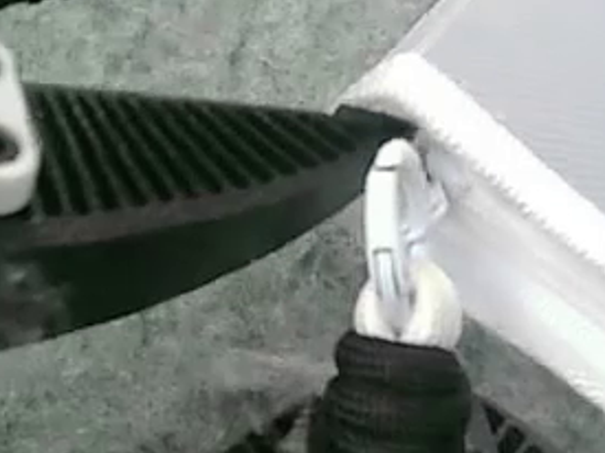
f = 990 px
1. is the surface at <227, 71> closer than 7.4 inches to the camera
No
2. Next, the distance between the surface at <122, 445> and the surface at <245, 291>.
2.0 inches
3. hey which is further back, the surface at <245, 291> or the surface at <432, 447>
The surface at <245, 291>
